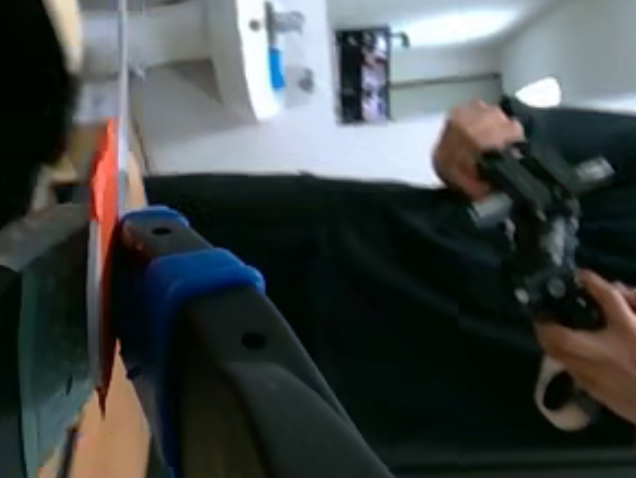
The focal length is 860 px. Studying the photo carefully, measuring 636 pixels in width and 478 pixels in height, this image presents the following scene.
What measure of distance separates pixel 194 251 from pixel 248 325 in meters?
0.018

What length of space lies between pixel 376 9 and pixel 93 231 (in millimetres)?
2502

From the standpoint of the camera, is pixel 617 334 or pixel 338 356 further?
pixel 338 356

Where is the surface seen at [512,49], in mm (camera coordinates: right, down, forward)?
(545, -542, 2534)

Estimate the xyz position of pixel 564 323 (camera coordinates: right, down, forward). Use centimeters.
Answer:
(20.6, 7.1, 76.8)

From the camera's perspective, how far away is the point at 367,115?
2.489 metres

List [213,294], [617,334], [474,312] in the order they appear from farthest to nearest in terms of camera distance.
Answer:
1. [474,312]
2. [617,334]
3. [213,294]

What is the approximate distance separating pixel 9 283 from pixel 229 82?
203.1 cm

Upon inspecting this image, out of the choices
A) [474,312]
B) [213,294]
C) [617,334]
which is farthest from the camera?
[474,312]

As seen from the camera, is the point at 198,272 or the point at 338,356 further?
the point at 338,356

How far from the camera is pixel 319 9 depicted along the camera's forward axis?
238.2cm

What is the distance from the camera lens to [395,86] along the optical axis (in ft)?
8.310

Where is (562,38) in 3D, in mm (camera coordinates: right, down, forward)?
(680, -567, 2519)

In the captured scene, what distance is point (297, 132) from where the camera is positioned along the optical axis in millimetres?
2417

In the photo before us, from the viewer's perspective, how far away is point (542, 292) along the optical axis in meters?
0.756

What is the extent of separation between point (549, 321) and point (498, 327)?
0.094 m

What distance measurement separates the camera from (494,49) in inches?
99.96

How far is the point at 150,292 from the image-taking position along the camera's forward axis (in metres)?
0.103

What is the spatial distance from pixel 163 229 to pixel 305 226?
0.760 m

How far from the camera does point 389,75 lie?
2.510 m

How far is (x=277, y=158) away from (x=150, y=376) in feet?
7.641

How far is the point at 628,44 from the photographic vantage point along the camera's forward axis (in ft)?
8.077
